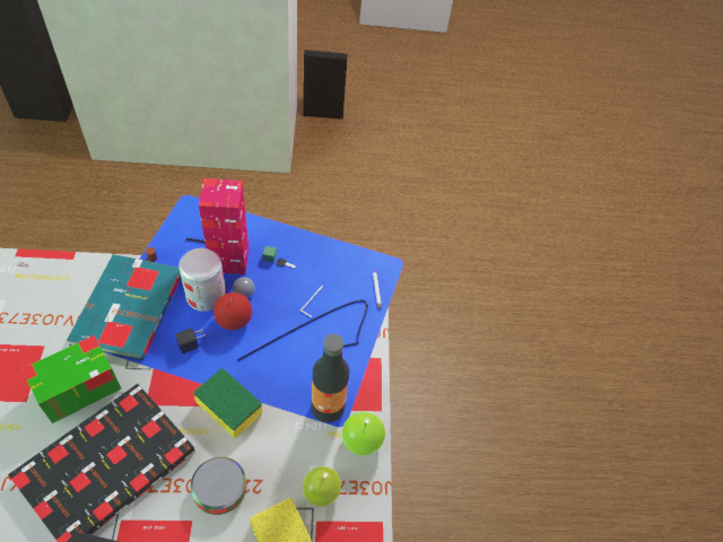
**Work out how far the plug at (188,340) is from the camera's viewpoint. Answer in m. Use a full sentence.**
The estimated depth of the plug at (188,340) from the camera is 1.22 metres.

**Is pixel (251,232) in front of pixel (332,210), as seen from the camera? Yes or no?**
yes

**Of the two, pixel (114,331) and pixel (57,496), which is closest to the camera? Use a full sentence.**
Comparing how far pixel (114,331) and pixel (57,496) are from the camera, the nearer is pixel (57,496).

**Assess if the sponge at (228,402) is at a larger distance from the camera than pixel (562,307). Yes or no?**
no

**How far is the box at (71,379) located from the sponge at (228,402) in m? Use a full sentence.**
Between the box at (71,379) and the sponge at (228,402), the distance is 0.25 metres.

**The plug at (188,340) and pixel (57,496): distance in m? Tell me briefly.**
Straight-line distance, the plug at (188,340) to pixel (57,496): 0.32 metres.

